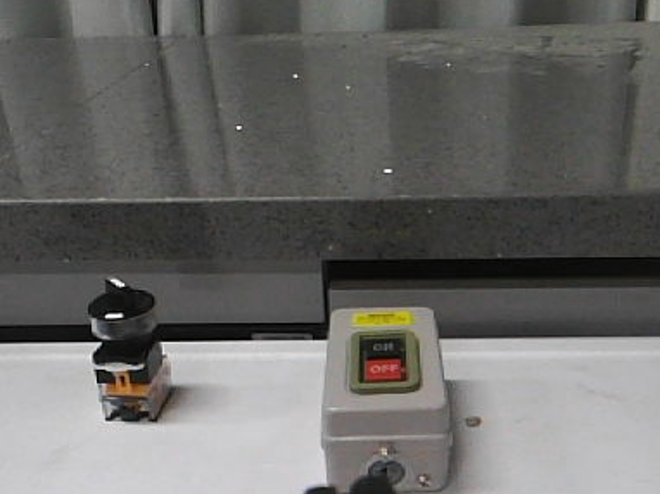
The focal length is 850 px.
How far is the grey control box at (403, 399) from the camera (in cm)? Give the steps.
Real size ~ 5.6 cm
Opposite edges: (323, 399), (448, 399)
Size in pixels = 448 - 323 = 125 px
Distance = focal length * real size / size in pixels = 850 * 5.6 / 125 = 38.1 cm
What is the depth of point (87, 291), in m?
0.537
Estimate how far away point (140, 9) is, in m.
1.053
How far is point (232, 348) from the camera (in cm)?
53.1
